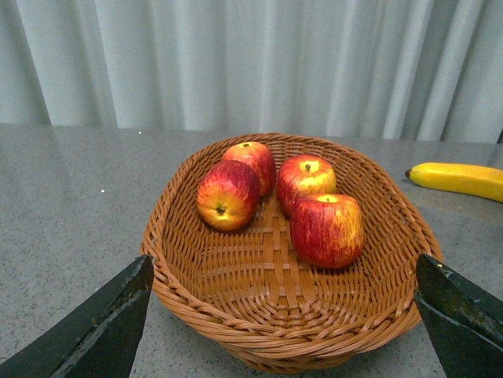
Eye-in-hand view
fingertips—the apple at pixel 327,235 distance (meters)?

About 0.169 meters.

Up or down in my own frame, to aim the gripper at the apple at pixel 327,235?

Down.

